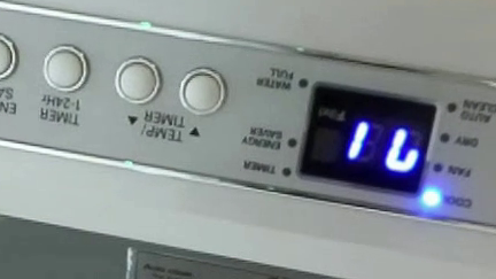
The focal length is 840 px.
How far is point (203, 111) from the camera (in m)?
0.287
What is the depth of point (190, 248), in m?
0.299
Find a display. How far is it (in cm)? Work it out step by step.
Position in the image: (367, 136)
Edge pixels: (309, 129), (426, 149)
Apparent span = √((426 − 309)² + (149 − 129)²) = 119 px
Actual span ≈ 3.9 cm
Distance = focal length × actual span ÷ apparent span = 840 × 3.9 ÷ 119 = 27.5 cm
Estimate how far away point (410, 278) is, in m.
0.290
